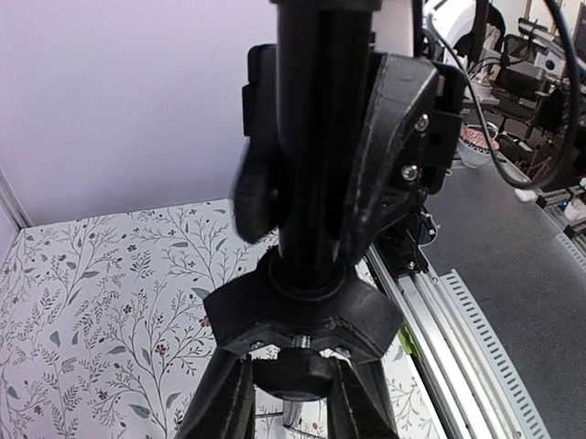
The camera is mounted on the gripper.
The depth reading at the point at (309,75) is 64 mm.
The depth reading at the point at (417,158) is 124 mm.
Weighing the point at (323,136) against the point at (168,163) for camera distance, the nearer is the point at (323,136).
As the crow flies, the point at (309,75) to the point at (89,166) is 628 mm.
